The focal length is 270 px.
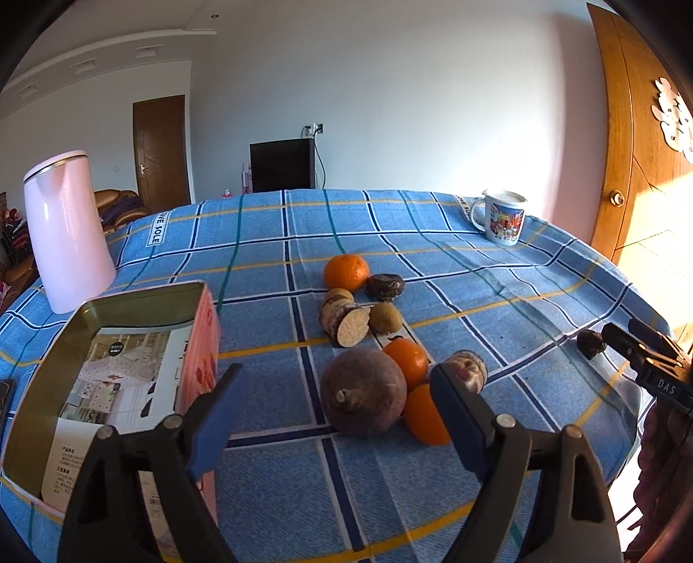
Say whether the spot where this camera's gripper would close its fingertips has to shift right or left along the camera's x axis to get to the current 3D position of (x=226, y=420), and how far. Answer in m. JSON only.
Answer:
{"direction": "left", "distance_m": 0.041}

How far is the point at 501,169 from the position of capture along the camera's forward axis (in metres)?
0.94

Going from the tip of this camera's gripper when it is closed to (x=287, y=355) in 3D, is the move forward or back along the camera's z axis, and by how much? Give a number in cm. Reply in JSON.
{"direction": "forward", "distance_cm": 6.5}

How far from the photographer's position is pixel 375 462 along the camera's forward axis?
0.12 m

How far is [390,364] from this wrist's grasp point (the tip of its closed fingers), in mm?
27

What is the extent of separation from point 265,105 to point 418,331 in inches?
94.42

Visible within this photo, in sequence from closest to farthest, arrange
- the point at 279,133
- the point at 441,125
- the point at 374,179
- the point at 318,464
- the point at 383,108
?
the point at 318,464 < the point at 441,125 < the point at 383,108 < the point at 374,179 < the point at 279,133

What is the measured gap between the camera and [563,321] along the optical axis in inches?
9.04

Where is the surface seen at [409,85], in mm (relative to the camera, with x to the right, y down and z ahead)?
(365, -1094, 1016)

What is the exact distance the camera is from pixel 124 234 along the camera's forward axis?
368 millimetres

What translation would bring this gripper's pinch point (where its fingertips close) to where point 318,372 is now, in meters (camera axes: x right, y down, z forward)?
(-0.014, 0.019, 0.051)

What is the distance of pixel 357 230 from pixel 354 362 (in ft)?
1.10

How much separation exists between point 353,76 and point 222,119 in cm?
197.4

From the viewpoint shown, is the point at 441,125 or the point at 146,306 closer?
the point at 146,306

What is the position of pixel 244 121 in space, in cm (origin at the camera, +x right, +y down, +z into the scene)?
(-92.9, -171.4, 207.0)

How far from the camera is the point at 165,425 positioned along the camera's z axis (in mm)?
63

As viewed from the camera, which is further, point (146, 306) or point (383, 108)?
point (383, 108)

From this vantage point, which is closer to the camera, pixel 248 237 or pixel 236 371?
pixel 236 371

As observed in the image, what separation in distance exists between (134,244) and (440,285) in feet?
1.60

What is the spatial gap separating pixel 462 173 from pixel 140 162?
4.21 meters

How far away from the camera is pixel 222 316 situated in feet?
0.77

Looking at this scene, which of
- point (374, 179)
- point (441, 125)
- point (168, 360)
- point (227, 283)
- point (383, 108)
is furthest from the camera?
point (374, 179)

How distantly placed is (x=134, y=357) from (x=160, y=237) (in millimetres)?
279

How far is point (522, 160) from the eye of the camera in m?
0.84

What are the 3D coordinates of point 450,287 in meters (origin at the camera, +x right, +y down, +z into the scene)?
(0.128, -0.010, 0.287)

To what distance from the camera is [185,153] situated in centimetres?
327.3

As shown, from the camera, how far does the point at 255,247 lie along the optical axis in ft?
1.23
